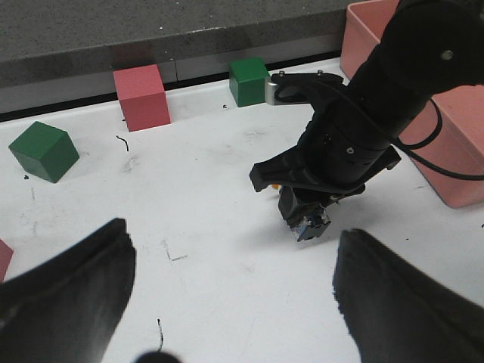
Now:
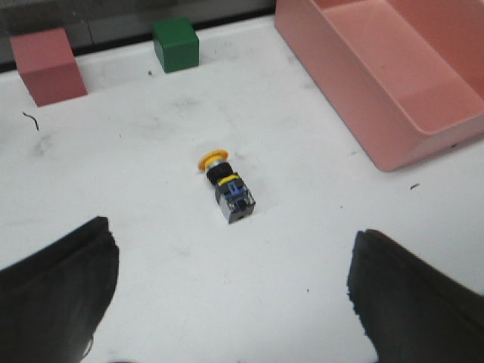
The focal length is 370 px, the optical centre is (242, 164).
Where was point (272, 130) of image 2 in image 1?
hidden
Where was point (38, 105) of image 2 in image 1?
[129, 130]
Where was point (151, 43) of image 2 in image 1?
[227, 81]
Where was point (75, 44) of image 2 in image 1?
[163, 80]
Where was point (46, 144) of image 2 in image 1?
[134, 163]
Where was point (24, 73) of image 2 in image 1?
[122, 100]
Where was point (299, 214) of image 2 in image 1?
hidden
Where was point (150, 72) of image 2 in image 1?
[224, 106]
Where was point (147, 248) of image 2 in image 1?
[216, 261]
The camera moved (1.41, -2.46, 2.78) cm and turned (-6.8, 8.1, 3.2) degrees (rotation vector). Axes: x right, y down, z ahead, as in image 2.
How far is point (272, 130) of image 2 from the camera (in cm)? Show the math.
In image 1: hidden, so can't triangulate
Depth by eye ≈ 46.8 cm
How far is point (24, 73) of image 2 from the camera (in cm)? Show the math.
In image 1: (122, 100)
Lens distortion: small
Corrected for the turn = (122, 100) rotated by (6.8, -8.1, -3.2) degrees = (51, 57)
Disparity in x = 51 − 24 = 27 px
Pixels from centre = 51 − 242 = -191 px
Depth = (focal length × move right − pixels from centre × move ahead) / disparity = (370 × 1.41 − (-191) × 2.78) / 27 = (521.7 − (-530.98)) / 27 = 1052.68 / 27 = 39.0 cm
